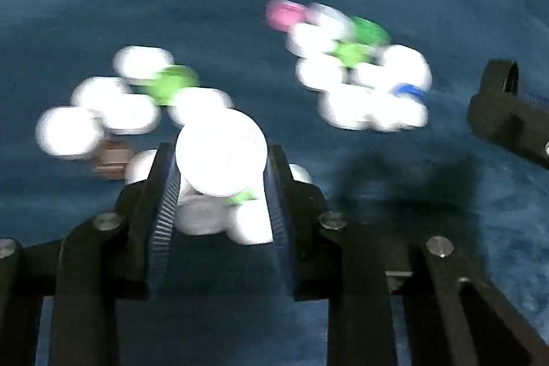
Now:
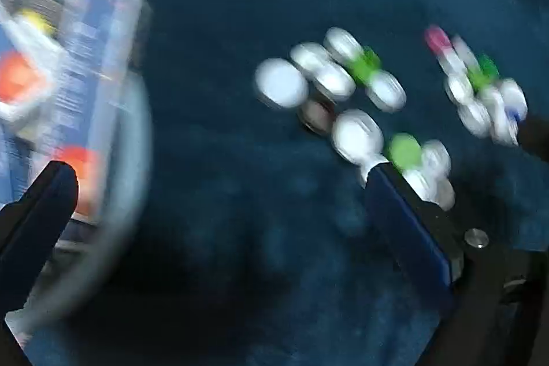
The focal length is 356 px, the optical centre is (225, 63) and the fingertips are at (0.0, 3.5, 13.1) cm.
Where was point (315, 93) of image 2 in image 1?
[109, 133]
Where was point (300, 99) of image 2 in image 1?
[92, 143]
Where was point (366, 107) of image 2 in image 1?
[171, 134]
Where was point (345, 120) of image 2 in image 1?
[143, 157]
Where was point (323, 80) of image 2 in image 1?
[112, 116]
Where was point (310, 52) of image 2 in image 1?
[99, 86]
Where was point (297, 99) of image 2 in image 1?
[89, 144]
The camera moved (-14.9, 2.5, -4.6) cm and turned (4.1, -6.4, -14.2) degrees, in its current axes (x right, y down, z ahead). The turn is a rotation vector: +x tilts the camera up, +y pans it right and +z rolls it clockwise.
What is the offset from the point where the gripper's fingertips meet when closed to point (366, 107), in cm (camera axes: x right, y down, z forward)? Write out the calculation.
In image 1: (171, 134)
Lens distortion: small
Without the rotation = (171, 134) rotated by (-4.1, 6.4, 14.2) degrees = (191, 149)
Disparity in x = 191 - 366 = -175 px
Pixels from centre = 191 - 225 = -34 px
Depth = (focal length · move right - pixels from centre · move ahead) / disparity = (356 · (-14.9) - (-34) · (-4.6)) / (-175) = (-5304.4 - 156.4) / (-175) = -5460.8 / (-175) = 31.2 cm
Right of the camera ≈ 13.1 cm
Down from the camera ≈ 4.1 cm
Offset = (right, down, depth) - fingertips = (13.1, 4.1, 31.2) - (0.0, 3.5, 13.1) = (13.1, 0.6, 18.1) cm
Is that point where the fingertips would close? no
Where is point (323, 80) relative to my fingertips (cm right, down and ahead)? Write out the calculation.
In image 1: (112, 116)
Lens distortion: small
Without the rotation = (112, 116) rotated by (-4.1, 6.4, 14.2) degrees = (141, 116)
Disparity in x = 141 - 323 = -182 px
Pixels from centre = 141 - 225 = -84 px
Depth = (focal length · move right - pixels from centre · move ahead) / disparity = (356 · (-14.9) - (-84) · (-4.6)) / (-182) = (-5304.4 - 386.4) / (-182) = -5690.8 / (-182) = 31.3 cm
Right of the camera ≈ 8.9 cm
Down from the camera ≈ 1.6 cm
Offset = (right, down, depth) - fingertips = (8.9, 1.6, 31.3) - (0.0, 3.5, 13.1) = (8.9, -1.9, 18.2) cm
Is that point where the fingertips would close? no
